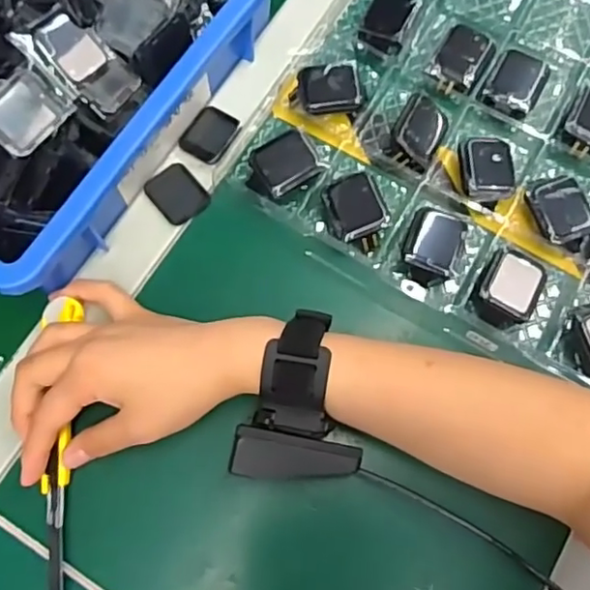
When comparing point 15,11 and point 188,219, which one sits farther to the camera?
point 188,219

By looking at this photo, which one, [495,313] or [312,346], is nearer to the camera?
[312,346]

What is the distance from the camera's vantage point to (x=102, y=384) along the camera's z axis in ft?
1.065

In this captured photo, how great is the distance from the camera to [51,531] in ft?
1.121

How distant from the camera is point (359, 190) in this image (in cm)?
39.2

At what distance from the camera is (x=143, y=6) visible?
36.4 centimetres

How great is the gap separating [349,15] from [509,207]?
0.186 meters

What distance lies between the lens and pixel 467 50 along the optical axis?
42.1 cm

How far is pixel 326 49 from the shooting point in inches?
17.25

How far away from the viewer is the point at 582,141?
40.9cm

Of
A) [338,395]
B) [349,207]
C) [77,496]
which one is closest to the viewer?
[338,395]

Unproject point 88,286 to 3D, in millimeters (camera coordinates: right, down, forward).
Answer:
(-130, -5, 380)

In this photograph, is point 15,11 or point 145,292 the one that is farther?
point 145,292

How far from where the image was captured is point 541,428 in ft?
1.015

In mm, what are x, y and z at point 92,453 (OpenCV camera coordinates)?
(-116, 90, 345)

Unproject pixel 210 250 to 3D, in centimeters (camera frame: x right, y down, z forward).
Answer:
(-5.7, -3.0, 40.8)

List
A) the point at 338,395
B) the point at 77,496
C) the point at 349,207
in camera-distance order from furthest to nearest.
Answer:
the point at 349,207 > the point at 77,496 > the point at 338,395

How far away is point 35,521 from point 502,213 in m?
0.345

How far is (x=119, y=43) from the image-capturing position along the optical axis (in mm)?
359

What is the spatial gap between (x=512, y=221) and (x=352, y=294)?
0.120 m

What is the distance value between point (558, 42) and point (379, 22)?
135 mm

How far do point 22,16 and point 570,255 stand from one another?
1.189 feet

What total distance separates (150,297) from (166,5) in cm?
18.0
